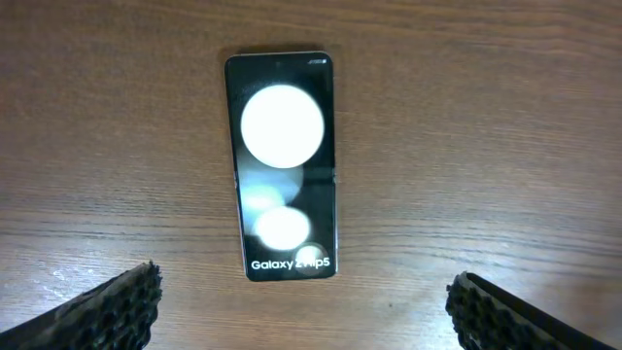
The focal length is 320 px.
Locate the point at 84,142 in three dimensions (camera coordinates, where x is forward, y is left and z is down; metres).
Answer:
(0.222, 0.162, -0.024)

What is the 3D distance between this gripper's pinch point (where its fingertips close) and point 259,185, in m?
0.136

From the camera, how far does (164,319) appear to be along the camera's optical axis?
0.258 metres

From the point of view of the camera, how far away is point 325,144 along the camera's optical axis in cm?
21.8

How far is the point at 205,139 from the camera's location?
0.224 metres

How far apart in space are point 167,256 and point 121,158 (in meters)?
0.081

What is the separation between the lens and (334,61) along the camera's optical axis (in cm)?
21.2

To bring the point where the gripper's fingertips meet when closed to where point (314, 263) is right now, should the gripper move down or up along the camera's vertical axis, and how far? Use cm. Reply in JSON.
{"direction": "down", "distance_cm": 3.3}

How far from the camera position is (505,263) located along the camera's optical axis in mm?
252

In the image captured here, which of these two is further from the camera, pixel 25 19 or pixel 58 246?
pixel 58 246

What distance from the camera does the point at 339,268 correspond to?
0.250 m

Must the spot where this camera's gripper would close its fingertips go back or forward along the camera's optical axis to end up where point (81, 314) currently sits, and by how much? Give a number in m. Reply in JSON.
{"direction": "back", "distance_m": 0.030}

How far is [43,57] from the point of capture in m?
0.208

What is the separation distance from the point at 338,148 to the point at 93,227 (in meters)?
0.194

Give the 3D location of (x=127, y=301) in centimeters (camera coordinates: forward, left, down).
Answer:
(8.0, 4.7, 3.2)

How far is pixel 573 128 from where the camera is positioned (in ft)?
0.744

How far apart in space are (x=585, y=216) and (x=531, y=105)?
102 millimetres

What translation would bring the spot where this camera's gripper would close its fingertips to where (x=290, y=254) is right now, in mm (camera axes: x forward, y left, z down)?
(142, 15, 25)

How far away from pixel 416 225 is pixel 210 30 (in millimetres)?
202

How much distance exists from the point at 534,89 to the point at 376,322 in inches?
8.42

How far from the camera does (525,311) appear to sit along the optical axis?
0.069 m

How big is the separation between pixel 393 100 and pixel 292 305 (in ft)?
0.585

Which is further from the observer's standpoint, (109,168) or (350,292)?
(350,292)

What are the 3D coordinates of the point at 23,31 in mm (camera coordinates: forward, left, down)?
(204, 188, -94)
